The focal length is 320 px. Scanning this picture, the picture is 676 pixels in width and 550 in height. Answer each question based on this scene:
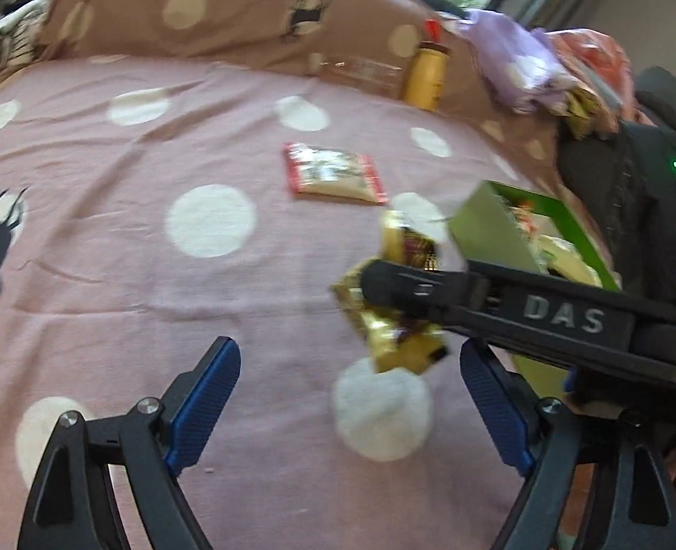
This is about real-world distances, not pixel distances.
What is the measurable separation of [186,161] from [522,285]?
258 mm

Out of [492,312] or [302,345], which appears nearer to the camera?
[492,312]

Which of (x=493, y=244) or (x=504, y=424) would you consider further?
(x=493, y=244)

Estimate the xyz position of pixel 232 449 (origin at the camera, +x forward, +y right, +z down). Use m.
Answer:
(0.141, -0.056, 0.091)

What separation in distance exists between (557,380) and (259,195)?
0.287m

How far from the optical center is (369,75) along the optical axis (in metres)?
0.453

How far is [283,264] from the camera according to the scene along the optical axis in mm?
220

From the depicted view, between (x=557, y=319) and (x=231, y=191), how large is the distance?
0.771ft

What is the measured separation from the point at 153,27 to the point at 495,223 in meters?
0.531

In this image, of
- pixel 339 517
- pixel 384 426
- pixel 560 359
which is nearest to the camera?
pixel 560 359

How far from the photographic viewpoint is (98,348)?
0.452ft

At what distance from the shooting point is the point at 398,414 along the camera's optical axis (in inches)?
7.26

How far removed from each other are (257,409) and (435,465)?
0.116 metres

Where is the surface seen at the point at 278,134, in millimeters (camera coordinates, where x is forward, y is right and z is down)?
(296, -62, -142)

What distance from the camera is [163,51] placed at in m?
0.334

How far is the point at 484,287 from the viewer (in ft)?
0.245

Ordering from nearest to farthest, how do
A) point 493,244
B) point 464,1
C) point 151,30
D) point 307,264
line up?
point 307,264 < point 493,244 < point 151,30 < point 464,1

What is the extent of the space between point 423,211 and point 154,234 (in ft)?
0.823

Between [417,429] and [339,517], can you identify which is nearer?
[339,517]

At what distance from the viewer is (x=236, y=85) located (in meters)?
0.319

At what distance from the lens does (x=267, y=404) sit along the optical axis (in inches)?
6.42

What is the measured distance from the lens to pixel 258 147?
27.4 centimetres

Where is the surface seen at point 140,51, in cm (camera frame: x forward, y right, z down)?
(31.4, -30.2, -32.3)
